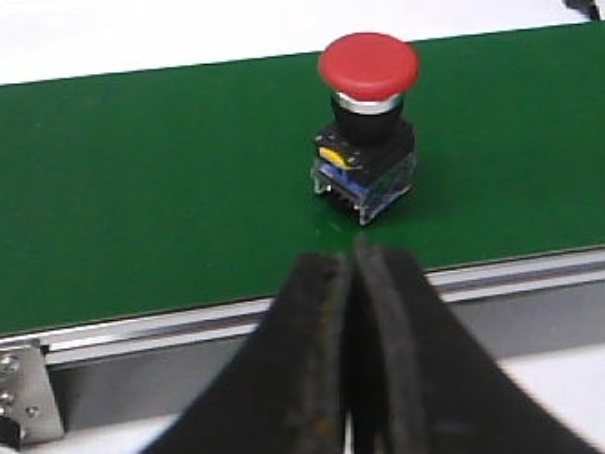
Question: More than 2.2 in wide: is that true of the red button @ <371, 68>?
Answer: no

